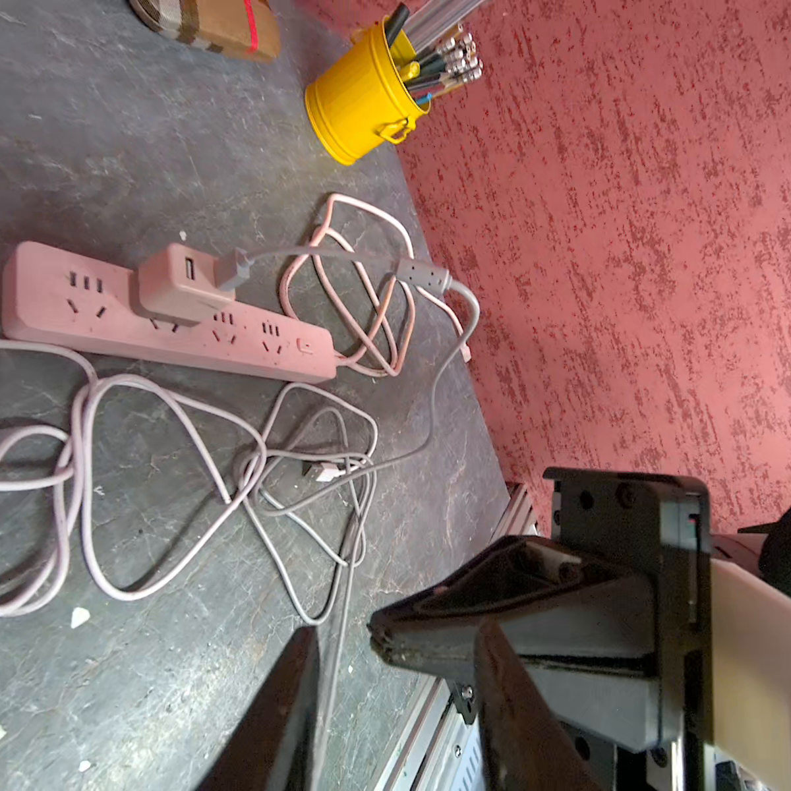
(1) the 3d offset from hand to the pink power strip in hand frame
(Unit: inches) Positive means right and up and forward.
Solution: [-6.7, 1.0, 6.5]
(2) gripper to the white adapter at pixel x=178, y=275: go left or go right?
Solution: left
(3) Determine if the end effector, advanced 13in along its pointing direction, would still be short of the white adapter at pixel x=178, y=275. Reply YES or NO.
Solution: NO
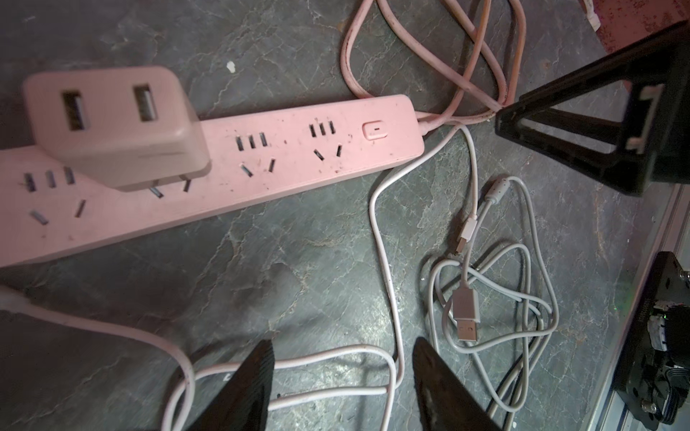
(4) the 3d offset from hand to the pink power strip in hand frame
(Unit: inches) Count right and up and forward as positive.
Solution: [-1.4, 2.2, 2.9]
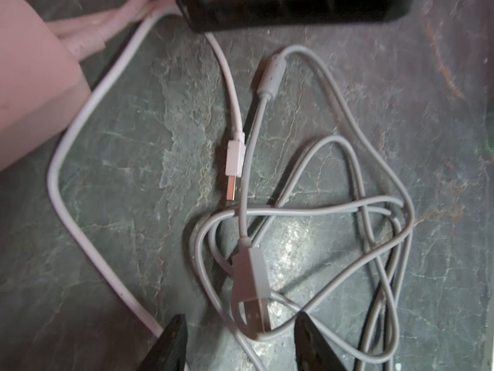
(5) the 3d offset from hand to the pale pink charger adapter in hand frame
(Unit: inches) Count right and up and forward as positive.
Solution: [-3.5, 3.2, 1.2]
